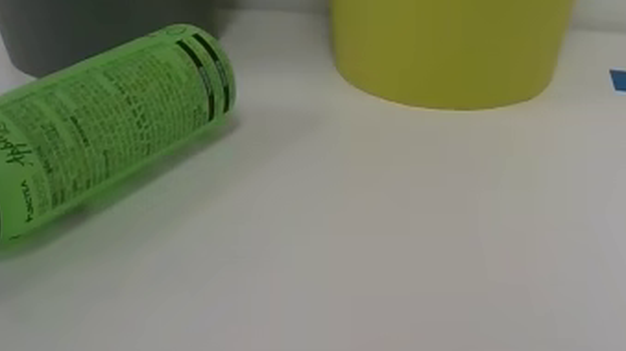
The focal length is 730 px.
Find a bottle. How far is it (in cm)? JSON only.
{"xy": [36, 154], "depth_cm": 31.7}
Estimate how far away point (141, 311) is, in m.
0.305
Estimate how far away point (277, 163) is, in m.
0.409
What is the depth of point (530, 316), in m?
0.303
